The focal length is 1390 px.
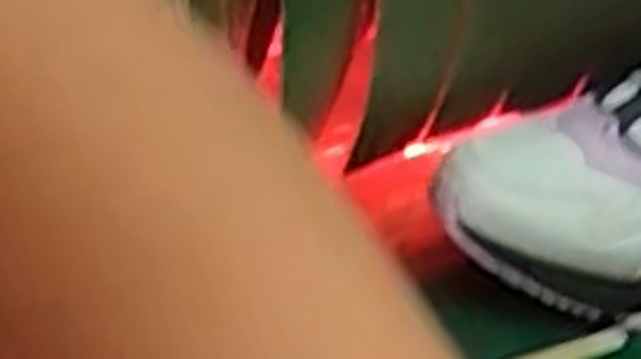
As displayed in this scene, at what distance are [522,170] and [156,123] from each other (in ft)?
1.416

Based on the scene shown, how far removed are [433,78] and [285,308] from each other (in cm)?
45.4

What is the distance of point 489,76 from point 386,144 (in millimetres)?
62

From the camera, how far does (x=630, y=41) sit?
704 millimetres

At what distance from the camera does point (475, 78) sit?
2.183ft

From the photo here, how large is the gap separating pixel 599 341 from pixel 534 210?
0.213ft

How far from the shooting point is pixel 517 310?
0.602 metres

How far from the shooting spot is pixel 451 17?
62.8 centimetres

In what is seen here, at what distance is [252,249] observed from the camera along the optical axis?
197 mm

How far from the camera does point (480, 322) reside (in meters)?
0.592

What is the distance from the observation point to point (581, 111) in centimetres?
63.4

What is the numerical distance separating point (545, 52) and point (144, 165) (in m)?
0.510

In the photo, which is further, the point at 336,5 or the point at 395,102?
the point at 395,102

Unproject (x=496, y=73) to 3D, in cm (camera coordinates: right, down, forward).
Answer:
(8.5, -5.1, 67.3)

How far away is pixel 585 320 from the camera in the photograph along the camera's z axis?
0.607 m

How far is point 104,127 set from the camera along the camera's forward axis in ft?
0.630

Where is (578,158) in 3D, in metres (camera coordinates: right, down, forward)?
(0.114, -0.009, 0.614)

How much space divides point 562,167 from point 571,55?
0.102 m

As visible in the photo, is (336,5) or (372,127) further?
(372,127)

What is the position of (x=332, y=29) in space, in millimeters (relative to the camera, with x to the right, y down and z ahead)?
(5, -63, 590)
